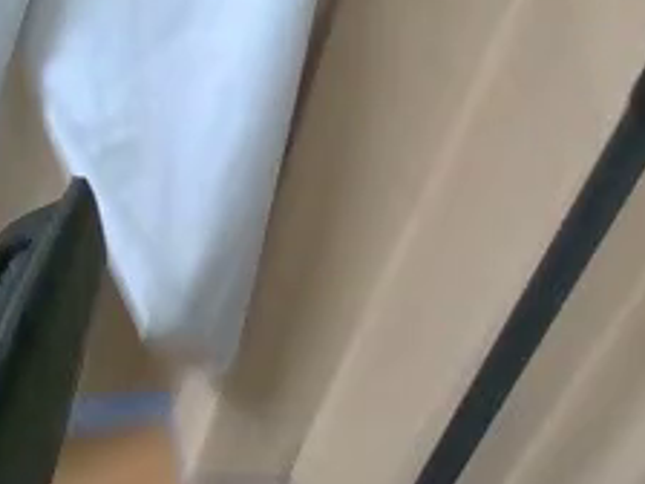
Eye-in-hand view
(1) I'm wondering how far point (142, 462) is from point (272, 237). In centimetres, please. Digits only.
Solution: 29.8
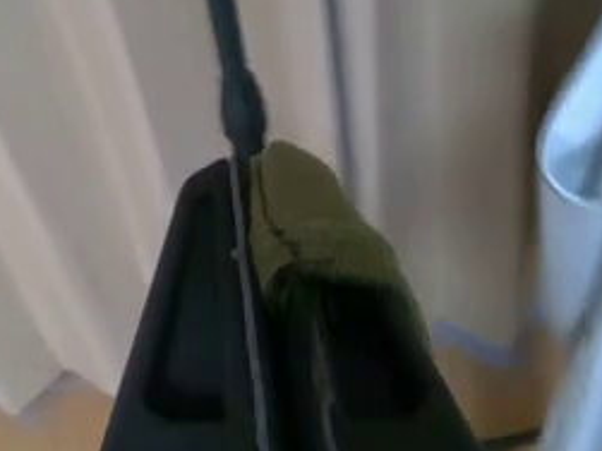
(2) I'm wondering how far point (128, 303) is from point (121, 166). In centimetres, please. Digits only.
Solution: 27.2
